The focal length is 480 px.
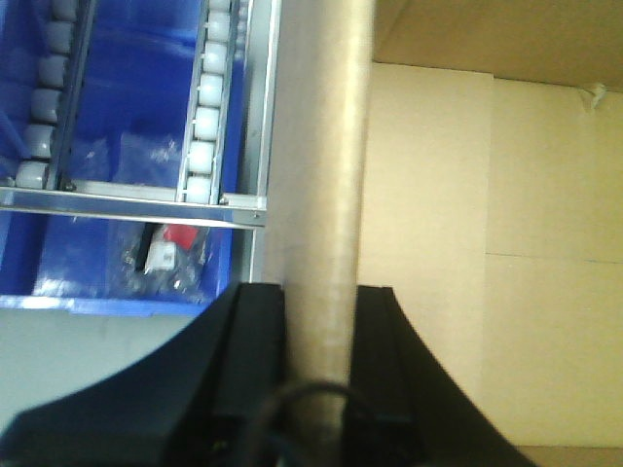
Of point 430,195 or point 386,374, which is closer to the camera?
point 386,374

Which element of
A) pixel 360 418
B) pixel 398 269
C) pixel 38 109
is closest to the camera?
pixel 360 418

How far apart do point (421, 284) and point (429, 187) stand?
0.067 meters

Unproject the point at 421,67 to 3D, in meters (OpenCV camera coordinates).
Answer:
(0.087, -0.103, 0.344)

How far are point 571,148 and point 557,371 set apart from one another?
161 millimetres

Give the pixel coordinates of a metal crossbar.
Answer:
(127,205)

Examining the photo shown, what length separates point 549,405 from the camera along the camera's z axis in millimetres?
335

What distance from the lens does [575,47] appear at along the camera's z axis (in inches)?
11.97

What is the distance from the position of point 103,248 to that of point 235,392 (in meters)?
0.901

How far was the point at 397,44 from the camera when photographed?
315mm

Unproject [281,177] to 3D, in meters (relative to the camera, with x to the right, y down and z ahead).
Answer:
(-0.005, -0.010, 0.142)

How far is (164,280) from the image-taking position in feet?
2.912

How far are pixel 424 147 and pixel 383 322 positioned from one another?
0.254 m

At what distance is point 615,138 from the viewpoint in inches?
14.31

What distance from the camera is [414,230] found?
327 mm

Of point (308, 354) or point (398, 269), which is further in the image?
point (398, 269)

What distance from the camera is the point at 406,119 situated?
336 millimetres

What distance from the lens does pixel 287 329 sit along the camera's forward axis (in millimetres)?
98
